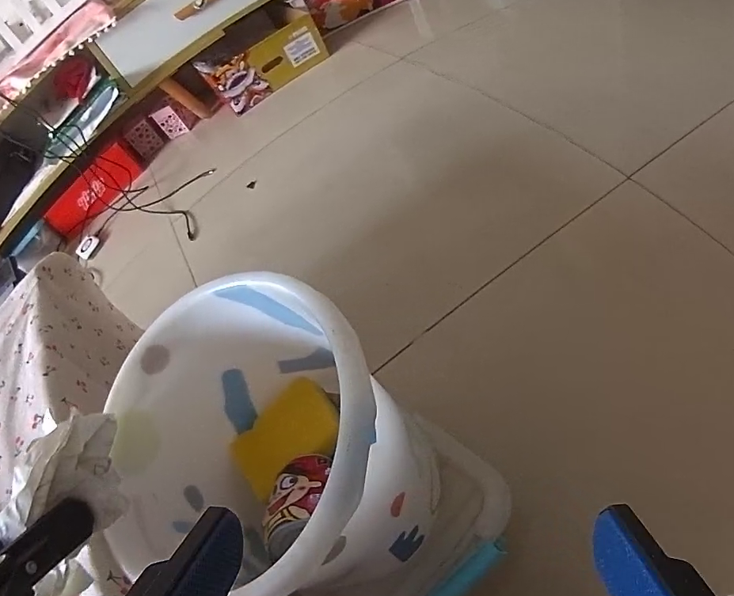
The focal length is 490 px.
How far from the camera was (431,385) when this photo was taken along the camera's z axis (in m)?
0.54

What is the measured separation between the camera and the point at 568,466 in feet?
1.42

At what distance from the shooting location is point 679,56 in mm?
714

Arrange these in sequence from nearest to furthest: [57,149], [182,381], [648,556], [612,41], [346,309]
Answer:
[648,556]
[182,381]
[346,309]
[612,41]
[57,149]

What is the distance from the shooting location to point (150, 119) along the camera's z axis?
3.716 ft

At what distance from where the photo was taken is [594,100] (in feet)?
2.32

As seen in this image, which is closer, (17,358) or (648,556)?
(648,556)

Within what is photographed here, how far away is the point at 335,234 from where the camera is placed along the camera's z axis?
732 millimetres

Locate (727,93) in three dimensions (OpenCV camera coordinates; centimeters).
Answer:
(59.8, -39.1, 62.4)

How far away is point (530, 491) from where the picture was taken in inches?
17.08

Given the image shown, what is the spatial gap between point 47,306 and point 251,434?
24.0cm

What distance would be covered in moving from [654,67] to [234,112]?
926 millimetres

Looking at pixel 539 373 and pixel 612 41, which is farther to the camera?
pixel 612 41

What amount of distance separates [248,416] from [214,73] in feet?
3.05

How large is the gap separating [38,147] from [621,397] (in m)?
1.38

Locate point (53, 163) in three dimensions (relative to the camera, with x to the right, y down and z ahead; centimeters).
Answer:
(-72.8, -34.1, 93.8)

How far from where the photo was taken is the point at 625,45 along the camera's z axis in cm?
77.5
